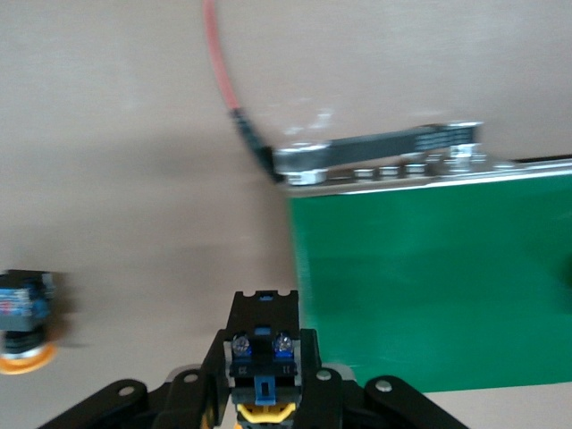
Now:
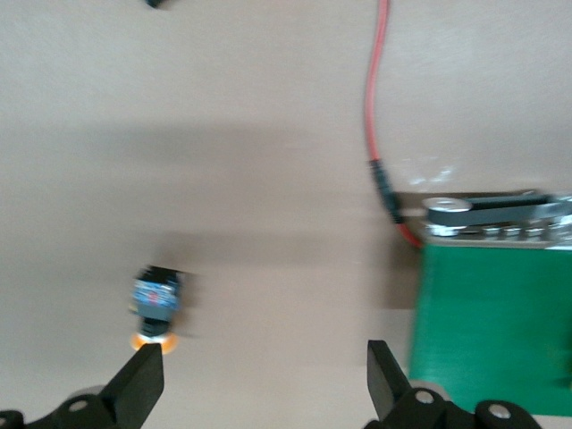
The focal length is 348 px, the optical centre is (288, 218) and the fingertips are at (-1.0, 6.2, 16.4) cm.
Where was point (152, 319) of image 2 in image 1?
[13, 332]
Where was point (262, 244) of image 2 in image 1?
[133, 227]
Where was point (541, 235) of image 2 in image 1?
[425, 170]
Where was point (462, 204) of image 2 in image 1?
[320, 144]
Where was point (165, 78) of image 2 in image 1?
out of view
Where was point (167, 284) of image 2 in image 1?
[20, 287]
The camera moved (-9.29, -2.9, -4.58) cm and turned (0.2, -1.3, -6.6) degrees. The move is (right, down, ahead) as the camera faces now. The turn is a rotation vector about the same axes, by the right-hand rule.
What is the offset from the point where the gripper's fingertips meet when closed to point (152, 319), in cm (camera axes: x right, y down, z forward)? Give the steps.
Same point in image 1: (13, 332)
Lens distortion: small
With the camera's turn undone = (13, 332) rotated by (-0.2, 1.3, 6.6) degrees = (14, 300)
Shift in x = 14 - 152 = -138 px
Pixels from centre = 14 - 288 = -274 px
Depth = (focal length * move right - pixels from centre * move ahead) / shift = (348 * (-9.29) - (-274) * (-4.58)) / (-138) = (-3232.92 - 1254.92) / (-138) = -4487.84 / (-138) = 32.5 cm
Right of the camera ≈ -12.9 cm
Down from the camera ≈ 9.5 cm
From the fingertips = (right, down, depth) - fingertips = (-12.9, 9.5, 32.5) - (-1.0, 6.2, 16.4) = (-11.9, 3.3, 16.1) cm
Between the fingers? no
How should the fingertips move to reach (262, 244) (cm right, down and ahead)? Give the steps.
Same point in image 1: (133, 227)
Lens distortion: small
With the camera's turn undone = (133, 227) rotated by (-0.2, 1.3, 6.6) degrees = (142, 211)
Shift in x = 142 - 262 = -120 px
Pixels from centre = 142 - 288 = -146 px
Depth = (focal length * move right - pixels from centre * move ahead) / shift = (348 * (-9.29) - (-146) * (-4.58)) / (-120) = (-3232.92 - 668.68) / (-120) = -3901.6 / (-120) = 32.5 cm
Right of the camera = (x - centre x) * depth / focal length = (262 - 288) * 32.5 / 348 = -2.4 cm
Down from the camera = (y - centre y) * depth / focal length = (244 - 218) * 32.5 / 348 = 2.4 cm
From the fingertips = (right, down, depth) - fingertips = (-2.4, 2.4, 32.5) - (-1.0, 6.2, 16.4) = (-1.4, -3.8, 16.1) cm
Between the fingers? no
